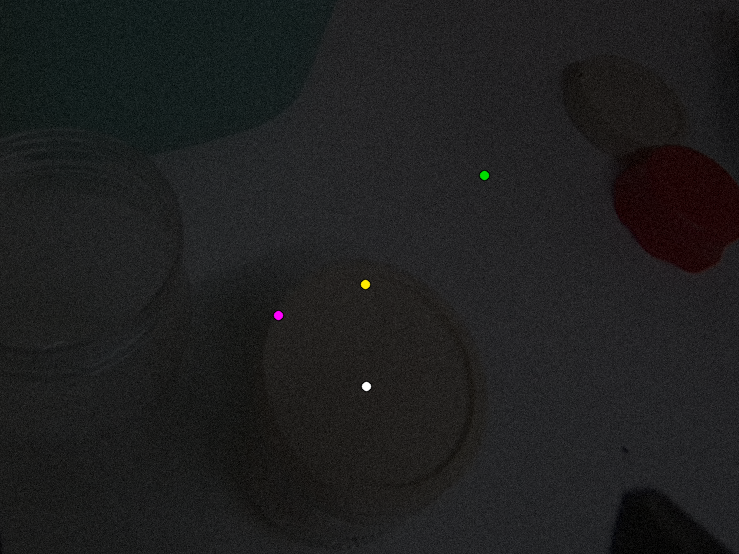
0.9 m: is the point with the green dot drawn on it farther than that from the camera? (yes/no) no
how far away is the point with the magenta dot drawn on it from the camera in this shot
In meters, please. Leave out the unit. 0.218
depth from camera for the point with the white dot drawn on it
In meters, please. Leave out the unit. 0.219
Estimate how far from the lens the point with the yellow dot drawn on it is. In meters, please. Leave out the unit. 0.234
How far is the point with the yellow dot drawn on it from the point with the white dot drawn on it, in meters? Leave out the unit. 0.035
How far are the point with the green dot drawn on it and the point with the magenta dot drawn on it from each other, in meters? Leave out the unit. 0.205
